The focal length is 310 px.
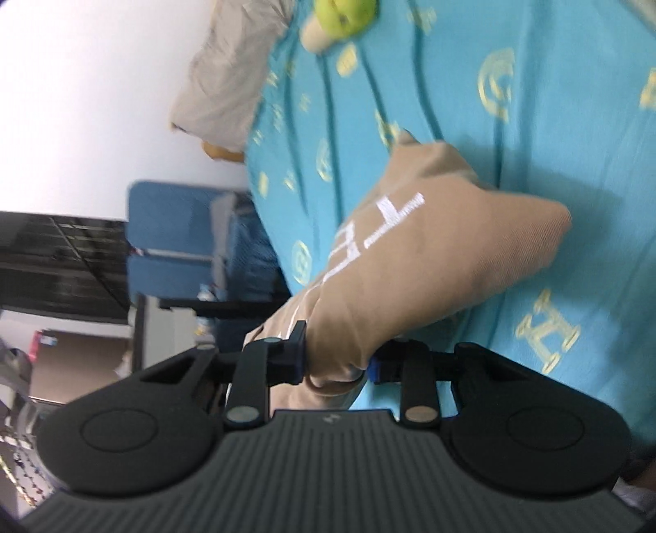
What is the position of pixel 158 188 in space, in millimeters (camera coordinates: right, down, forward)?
(-842, -324, 1256)

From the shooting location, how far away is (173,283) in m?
1.51

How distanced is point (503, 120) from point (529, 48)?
3.45 inches

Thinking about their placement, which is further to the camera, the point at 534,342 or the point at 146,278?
the point at 146,278

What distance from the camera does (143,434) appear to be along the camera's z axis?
0.143 ft

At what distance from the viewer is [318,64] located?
0.59 meters

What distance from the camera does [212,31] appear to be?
84.0 cm

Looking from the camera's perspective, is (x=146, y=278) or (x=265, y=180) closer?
(x=265, y=180)

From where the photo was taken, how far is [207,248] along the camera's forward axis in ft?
4.82

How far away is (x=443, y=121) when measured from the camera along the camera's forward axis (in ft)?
0.94

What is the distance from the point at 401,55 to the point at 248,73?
0.74m

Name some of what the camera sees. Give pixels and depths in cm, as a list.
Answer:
- bed cover (533, 103): 19.3 cm
- blue chair (176, 242): 139.8 cm

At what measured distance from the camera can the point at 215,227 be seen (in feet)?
4.53

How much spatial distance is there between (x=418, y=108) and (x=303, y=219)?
32.3 cm

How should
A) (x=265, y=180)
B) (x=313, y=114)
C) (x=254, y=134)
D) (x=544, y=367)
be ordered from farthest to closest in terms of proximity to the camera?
(x=254, y=134), (x=265, y=180), (x=313, y=114), (x=544, y=367)

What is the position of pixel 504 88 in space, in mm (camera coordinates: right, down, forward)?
(155, -155, 220)

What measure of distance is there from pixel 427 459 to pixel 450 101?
1.071 feet

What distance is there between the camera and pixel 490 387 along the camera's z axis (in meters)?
0.06
